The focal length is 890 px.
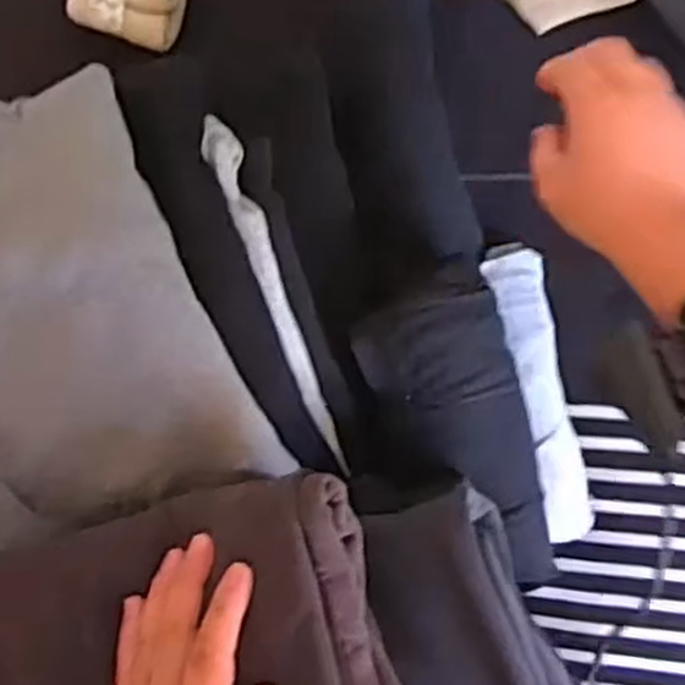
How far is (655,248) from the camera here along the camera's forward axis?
466 millimetres

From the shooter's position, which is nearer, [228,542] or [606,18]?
[228,542]

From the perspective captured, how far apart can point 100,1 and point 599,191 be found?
1.482 feet

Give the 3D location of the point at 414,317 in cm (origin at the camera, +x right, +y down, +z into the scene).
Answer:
(4.8, -1.6, 57.9)

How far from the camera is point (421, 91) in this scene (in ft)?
2.245

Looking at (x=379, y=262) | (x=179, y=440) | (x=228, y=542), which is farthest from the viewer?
(x=379, y=262)

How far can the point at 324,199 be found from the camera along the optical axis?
0.622 metres

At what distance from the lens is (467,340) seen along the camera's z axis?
58.9 centimetres

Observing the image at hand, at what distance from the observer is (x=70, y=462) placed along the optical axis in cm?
55.7

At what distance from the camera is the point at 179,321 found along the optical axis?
54.2cm

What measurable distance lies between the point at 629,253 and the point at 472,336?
0.144m

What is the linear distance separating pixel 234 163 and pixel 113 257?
0.100 m

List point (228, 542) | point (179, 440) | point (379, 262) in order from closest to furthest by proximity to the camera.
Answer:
point (228, 542), point (179, 440), point (379, 262)

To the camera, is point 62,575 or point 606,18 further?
point 606,18

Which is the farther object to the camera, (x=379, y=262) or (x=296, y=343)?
(x=379, y=262)

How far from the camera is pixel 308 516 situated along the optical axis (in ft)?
1.533

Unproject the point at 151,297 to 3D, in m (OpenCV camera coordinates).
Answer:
(-0.109, -0.025, 0.543)

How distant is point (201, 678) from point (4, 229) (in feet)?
0.908

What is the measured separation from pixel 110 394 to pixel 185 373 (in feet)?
0.148

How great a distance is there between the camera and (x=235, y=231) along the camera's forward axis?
0.559 m

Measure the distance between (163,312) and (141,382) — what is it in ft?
0.146

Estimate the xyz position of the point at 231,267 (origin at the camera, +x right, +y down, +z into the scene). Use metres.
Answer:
(-0.064, -0.044, 0.553)

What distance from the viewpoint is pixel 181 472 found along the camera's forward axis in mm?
560
